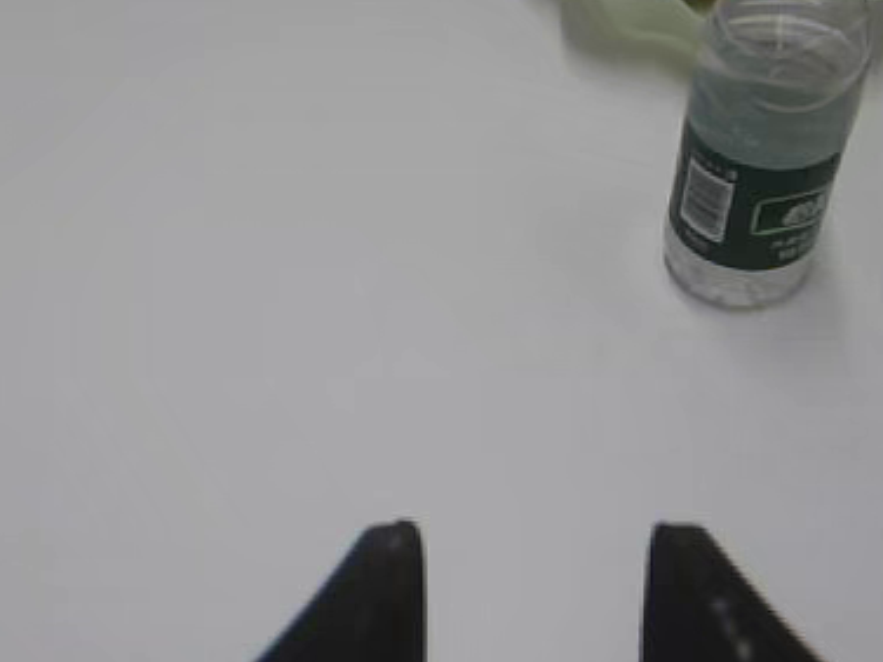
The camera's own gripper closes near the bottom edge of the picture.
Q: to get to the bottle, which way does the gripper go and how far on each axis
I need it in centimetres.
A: 8.5 cm right, 1.5 cm up, 27.8 cm forward.
